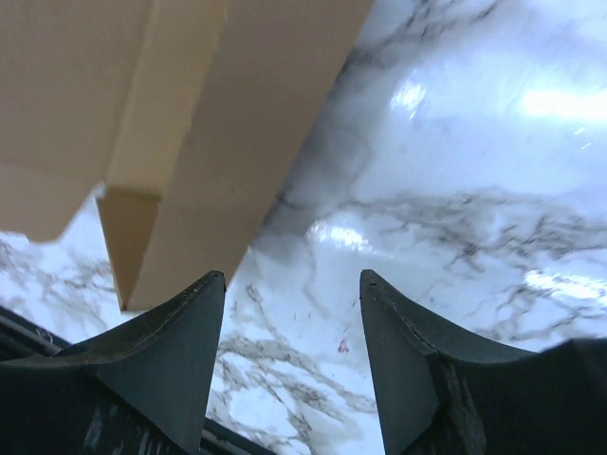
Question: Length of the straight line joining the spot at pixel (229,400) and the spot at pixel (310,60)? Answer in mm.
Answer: 250 millimetres

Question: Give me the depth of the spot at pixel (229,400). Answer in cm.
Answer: 28.3 centimetres

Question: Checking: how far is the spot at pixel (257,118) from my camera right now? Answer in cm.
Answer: 14.3 centimetres

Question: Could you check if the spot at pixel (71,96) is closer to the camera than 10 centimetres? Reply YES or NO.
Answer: NO

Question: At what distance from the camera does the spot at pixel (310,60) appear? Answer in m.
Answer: 0.136 metres

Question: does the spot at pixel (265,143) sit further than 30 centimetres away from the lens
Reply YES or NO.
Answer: NO

